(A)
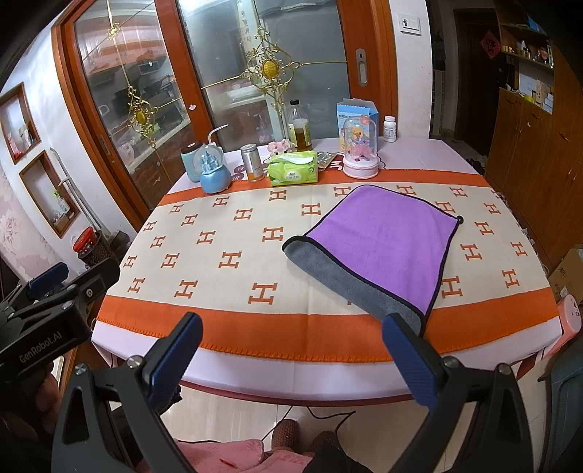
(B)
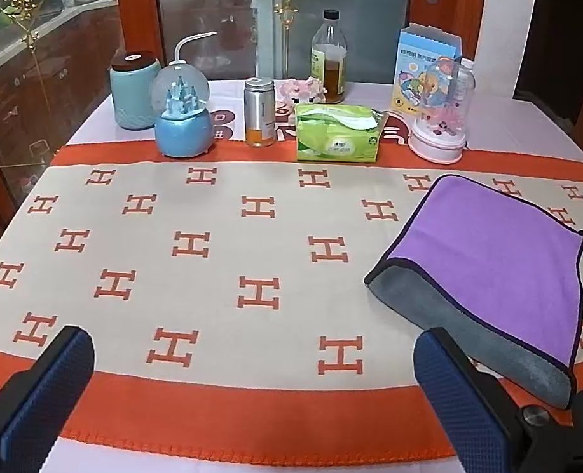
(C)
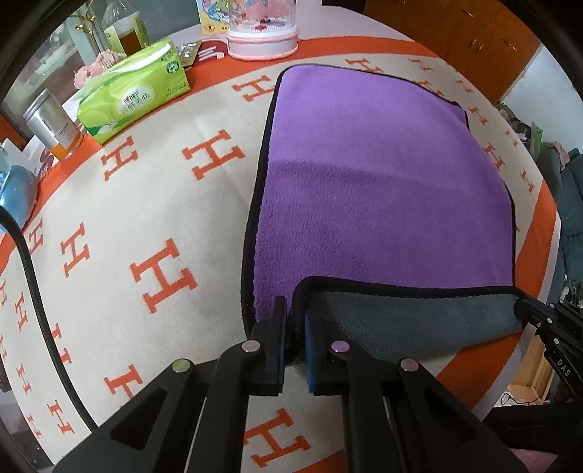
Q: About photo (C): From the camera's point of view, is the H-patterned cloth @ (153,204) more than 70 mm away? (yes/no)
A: Yes.
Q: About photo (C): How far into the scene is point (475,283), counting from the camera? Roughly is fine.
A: Depth: 151 mm.
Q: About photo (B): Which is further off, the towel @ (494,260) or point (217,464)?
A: The towel @ (494,260).
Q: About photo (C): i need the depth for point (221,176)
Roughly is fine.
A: About 174 mm.
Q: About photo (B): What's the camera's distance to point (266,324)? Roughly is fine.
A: Depth: 422 mm.
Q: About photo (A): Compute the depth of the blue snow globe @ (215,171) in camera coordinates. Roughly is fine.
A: The blue snow globe @ (215,171) sits about 631 mm away.
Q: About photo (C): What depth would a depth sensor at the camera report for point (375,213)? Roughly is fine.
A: The depth is 164 mm.
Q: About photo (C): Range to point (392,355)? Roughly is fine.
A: Close to 133 mm.
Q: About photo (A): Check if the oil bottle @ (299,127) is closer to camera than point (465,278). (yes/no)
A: No.
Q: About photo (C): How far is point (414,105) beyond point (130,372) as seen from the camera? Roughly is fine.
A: Around 84 mm, I think.
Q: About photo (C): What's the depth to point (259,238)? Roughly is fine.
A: 155 mm or so.
